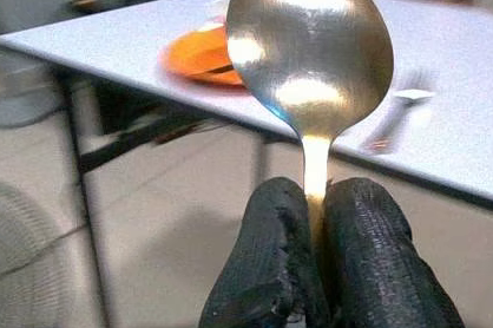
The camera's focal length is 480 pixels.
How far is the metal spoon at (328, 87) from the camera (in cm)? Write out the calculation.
Physical span ≈ 3.5 cm
Endpoints: (271, 113), (393, 58)
Span in pixels = √((393 - 271)² + (113 - 58)²) = 134 px
Depth = focal length · physical span / span in pixels = 480 · 3.5 / 134 = 12.5 cm
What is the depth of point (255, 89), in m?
0.124
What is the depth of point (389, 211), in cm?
8.5
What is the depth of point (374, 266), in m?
0.067
